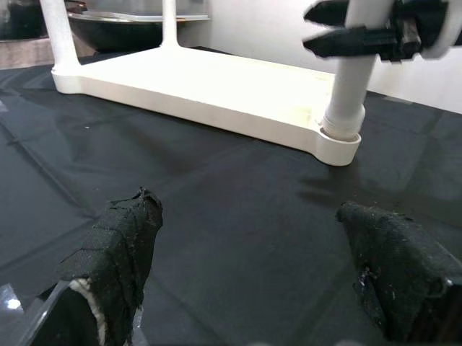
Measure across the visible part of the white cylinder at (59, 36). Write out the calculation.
True size ≈ 3.2 cm
Opposite edges: (50, 38), (71, 34)
Size in the image = √((71 − 50)² + (38 − 34)²) = 21 px
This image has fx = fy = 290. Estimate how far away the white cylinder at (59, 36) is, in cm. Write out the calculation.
Distance from the camera = focal length × true size ÷ size in the image = 290 × 3.2 ÷ 21 = 44.2 cm
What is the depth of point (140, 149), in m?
0.363
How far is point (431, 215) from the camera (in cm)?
29.3
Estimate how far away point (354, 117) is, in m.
0.346
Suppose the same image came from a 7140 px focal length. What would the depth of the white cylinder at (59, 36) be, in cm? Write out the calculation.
Distance from the camera = focal length × true size ÷ size in the image = 7140 × 3.2 ÷ 21 = 1088.0 cm
